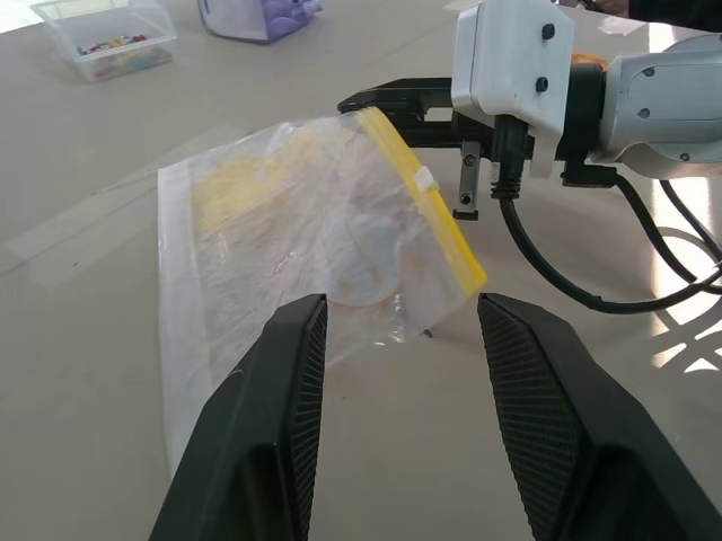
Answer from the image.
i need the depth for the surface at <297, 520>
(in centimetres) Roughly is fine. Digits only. 7
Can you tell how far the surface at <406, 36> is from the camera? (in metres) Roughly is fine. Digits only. 0.49
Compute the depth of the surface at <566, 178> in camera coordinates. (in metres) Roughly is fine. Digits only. 0.22
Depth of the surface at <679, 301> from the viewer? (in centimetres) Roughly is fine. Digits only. 21
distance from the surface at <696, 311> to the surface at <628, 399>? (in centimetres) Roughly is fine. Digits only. 19
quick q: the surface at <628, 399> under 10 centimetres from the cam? yes
